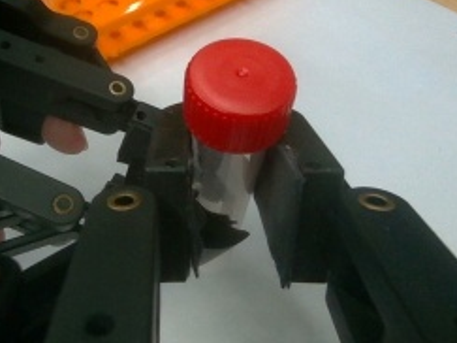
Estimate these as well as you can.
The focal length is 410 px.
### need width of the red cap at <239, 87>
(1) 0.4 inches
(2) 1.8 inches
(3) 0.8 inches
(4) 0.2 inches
3

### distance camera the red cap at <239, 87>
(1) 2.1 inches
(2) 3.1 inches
2

